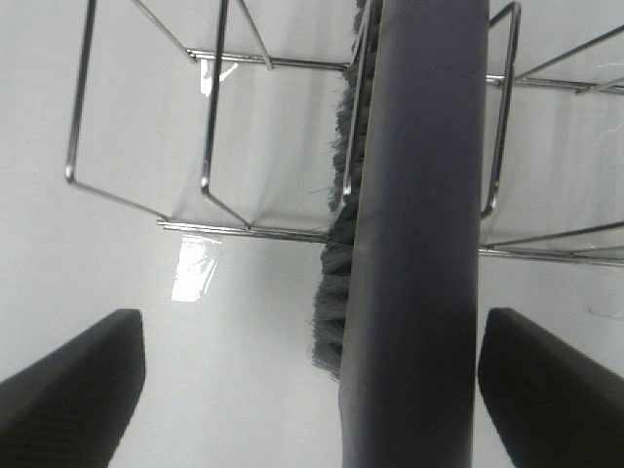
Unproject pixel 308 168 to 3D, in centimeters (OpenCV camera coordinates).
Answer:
(-0.2, -2.4, 23.5)

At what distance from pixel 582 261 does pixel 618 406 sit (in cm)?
17.6

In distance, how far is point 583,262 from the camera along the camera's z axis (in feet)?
0.77

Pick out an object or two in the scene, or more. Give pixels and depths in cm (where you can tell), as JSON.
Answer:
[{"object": "brush handle", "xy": [419, 245], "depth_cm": 11.4}, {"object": "wire rack", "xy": [210, 128]}]

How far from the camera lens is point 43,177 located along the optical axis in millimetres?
232

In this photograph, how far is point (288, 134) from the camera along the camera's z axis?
0.24 metres

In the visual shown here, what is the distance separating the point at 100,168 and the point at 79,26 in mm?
69

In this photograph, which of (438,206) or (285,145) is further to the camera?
(285,145)

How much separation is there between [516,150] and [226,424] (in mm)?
208

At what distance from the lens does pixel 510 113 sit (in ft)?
0.78

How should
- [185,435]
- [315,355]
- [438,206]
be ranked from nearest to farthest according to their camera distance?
1. [185,435]
2. [438,206]
3. [315,355]

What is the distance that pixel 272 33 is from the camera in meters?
0.24

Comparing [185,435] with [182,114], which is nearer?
[185,435]

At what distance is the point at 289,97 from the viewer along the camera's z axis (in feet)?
0.78

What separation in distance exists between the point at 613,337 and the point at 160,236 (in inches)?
8.65

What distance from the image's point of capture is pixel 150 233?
0.23 meters

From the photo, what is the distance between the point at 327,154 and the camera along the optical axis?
236mm

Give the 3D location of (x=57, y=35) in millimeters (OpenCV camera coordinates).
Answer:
(-121, -86, 235)
